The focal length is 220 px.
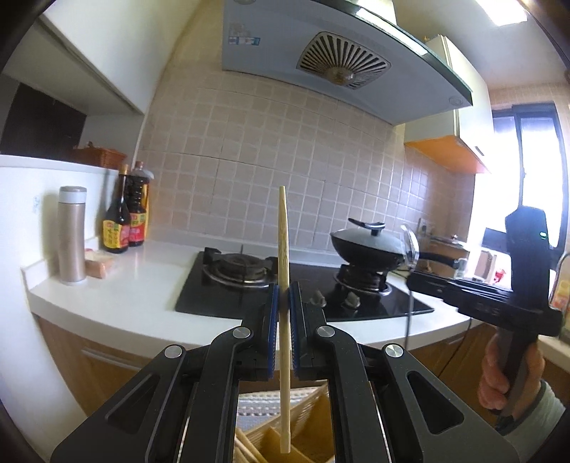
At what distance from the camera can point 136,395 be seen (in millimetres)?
45

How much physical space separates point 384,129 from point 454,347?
102.0cm

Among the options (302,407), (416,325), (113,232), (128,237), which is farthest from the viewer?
(128,237)

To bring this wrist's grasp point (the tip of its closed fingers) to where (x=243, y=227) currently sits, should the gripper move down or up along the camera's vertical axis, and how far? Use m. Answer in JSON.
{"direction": "up", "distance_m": 0.071}

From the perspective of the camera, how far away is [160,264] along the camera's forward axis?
0.542 m

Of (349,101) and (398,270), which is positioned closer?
(349,101)

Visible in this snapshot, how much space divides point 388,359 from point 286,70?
0.975 metres

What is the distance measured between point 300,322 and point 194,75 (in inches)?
39.27

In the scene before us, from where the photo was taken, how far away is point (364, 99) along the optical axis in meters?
0.822

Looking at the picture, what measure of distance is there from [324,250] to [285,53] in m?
0.843

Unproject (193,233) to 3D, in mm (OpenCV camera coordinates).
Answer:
(-361, -11, 811)

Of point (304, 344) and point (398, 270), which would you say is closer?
point (304, 344)

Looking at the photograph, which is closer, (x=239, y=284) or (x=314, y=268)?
(x=239, y=284)

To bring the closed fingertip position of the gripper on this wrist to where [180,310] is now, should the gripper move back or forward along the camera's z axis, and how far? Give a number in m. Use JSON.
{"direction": "forward", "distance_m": 0.224}

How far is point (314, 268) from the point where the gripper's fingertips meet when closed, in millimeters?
700

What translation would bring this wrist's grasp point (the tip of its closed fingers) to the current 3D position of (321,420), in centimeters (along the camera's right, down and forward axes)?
(4.8, 20.4, 7.5)

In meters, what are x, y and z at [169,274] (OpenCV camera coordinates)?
(-0.292, 0.098, 0.494)

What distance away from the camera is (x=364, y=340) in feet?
1.233

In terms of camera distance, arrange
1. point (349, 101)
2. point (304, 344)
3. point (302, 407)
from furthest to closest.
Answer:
point (349, 101), point (302, 407), point (304, 344)

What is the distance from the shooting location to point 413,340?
41.1cm

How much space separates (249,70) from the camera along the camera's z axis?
0.710m

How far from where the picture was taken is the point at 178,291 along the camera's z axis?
426 millimetres

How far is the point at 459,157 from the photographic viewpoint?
0.846 m

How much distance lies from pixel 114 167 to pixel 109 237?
263mm

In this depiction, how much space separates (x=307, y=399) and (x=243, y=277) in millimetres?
392

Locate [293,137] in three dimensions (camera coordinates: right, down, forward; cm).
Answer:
(3.5, -40.6, 83.8)

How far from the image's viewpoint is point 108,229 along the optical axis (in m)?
0.487
